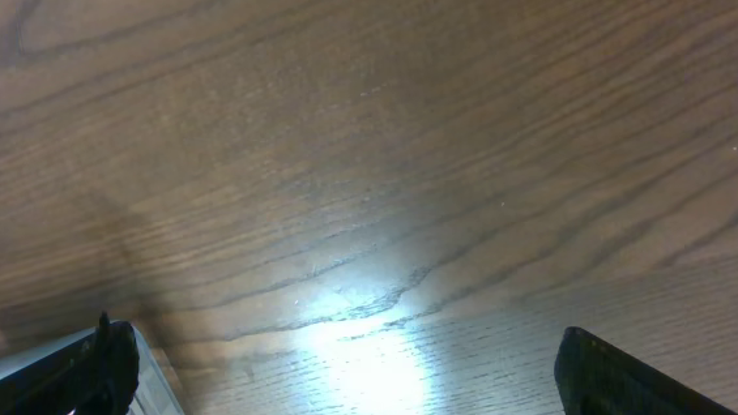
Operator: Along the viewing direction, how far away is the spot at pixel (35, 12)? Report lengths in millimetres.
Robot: Around 239 millimetres.
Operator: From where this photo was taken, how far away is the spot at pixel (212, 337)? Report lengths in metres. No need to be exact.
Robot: About 0.28 metres.
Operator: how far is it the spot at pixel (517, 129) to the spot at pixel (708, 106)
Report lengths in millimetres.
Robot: The distance is about 91 millimetres.
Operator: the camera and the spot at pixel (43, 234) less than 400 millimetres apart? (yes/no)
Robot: Yes.
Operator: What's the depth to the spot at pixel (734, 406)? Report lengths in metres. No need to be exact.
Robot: Maybe 0.26 metres.
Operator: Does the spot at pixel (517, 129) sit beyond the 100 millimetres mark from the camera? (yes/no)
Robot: Yes.
